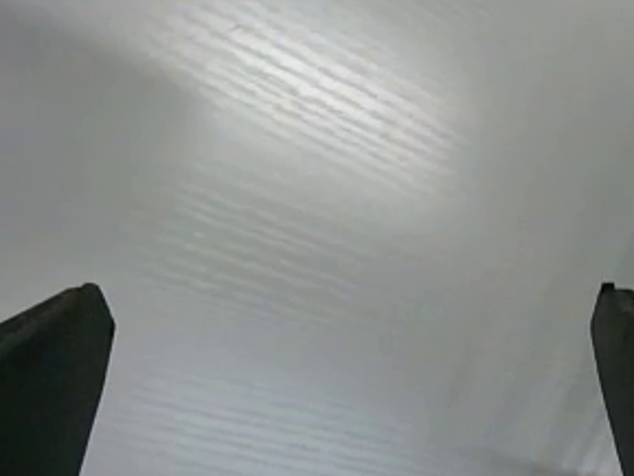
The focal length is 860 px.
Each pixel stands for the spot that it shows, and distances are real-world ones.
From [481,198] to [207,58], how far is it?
113 millimetres

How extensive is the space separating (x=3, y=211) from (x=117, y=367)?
0.063m

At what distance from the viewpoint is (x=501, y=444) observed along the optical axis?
352 millimetres

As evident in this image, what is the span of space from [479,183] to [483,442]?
0.358 feet

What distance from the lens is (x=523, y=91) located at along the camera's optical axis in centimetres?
30.8

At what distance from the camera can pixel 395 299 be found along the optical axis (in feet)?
1.031

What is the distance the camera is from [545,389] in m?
0.351

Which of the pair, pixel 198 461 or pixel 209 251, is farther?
pixel 198 461

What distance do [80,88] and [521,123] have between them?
0.506 ft

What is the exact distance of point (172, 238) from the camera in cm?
28.1

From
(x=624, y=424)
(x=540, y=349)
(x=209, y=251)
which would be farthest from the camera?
(x=540, y=349)

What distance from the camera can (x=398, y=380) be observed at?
32.5 centimetres

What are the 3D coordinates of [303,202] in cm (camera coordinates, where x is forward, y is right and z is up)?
(29.2, -0.4, 1.2)

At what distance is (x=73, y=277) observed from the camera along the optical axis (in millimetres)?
274

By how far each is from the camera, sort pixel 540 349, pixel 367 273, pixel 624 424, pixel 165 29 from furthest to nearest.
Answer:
pixel 540 349
pixel 367 273
pixel 165 29
pixel 624 424

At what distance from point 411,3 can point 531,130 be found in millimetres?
69

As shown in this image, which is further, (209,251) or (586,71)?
(586,71)

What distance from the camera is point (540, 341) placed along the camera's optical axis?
34.3cm

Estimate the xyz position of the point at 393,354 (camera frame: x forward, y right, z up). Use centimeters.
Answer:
(32.1, 2.9, -4.3)

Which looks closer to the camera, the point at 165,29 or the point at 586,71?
the point at 165,29

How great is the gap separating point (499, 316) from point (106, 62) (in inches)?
6.83

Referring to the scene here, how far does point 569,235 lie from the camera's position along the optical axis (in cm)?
33.3

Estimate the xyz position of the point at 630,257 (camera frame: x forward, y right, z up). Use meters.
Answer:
(0.347, 0.130, -0.008)
